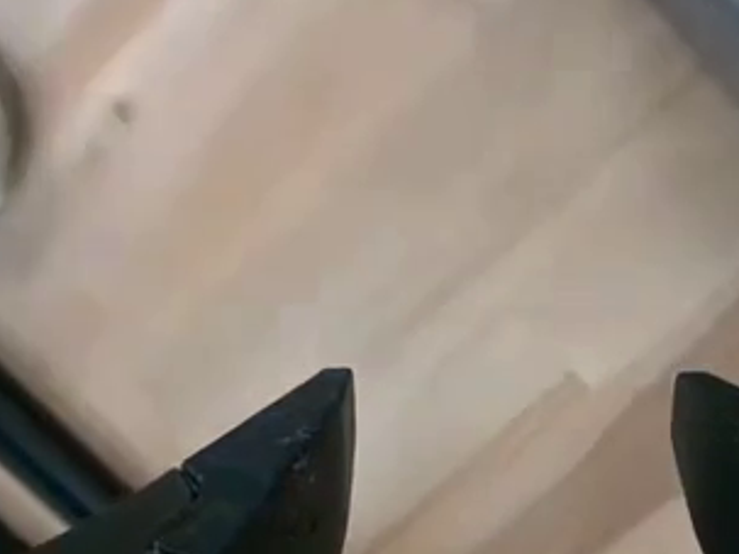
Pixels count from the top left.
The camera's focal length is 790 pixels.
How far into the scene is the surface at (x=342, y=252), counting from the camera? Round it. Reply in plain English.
Somewhere near 31 cm.
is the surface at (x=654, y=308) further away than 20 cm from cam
yes
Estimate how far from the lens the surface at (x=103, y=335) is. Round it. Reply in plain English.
I'd estimate 33 cm.
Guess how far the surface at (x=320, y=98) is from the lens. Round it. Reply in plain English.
Close to 30 cm.
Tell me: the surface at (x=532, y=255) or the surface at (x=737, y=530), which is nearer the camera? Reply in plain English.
The surface at (x=737, y=530) is nearer.
